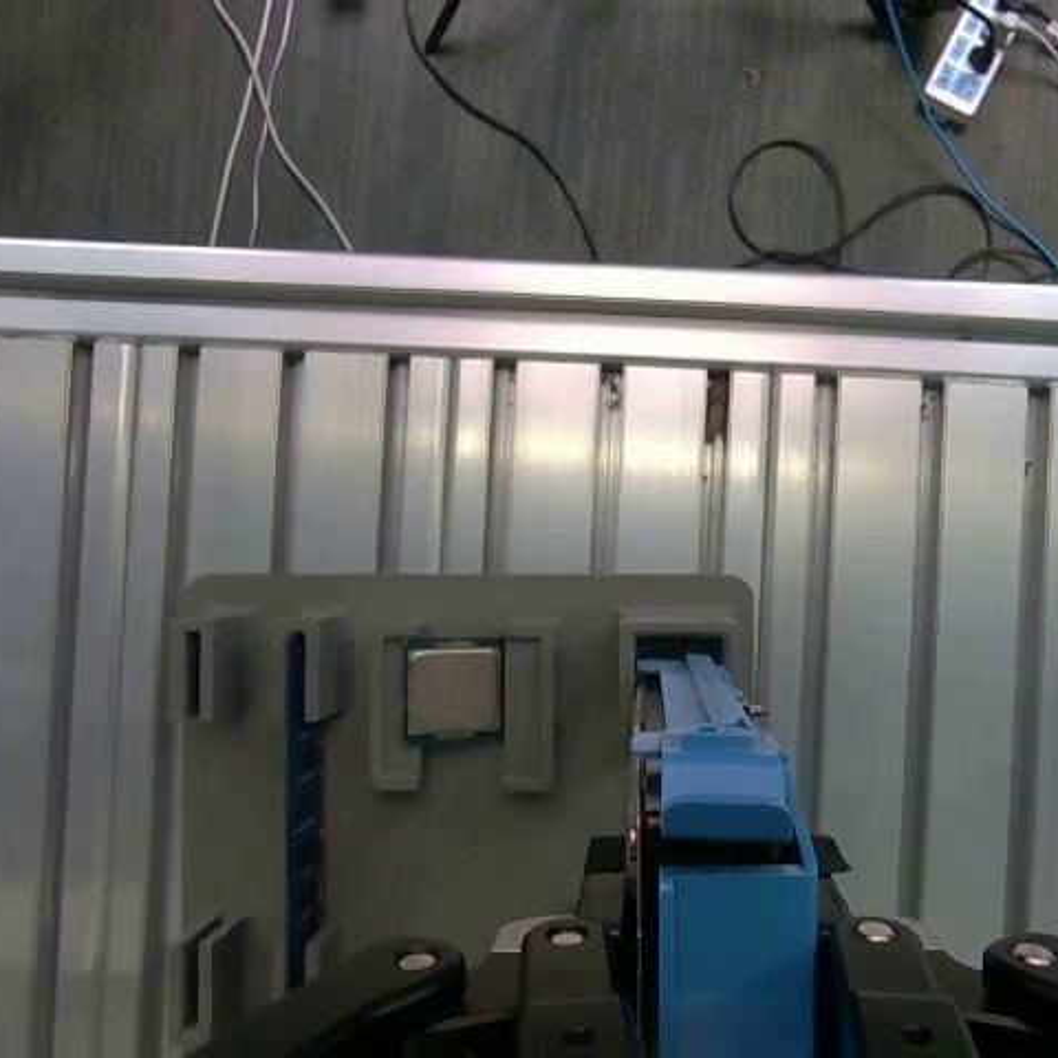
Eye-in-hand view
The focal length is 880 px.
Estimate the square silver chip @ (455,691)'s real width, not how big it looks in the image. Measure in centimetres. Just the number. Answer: 3
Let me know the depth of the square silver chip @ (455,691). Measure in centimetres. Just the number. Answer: 31
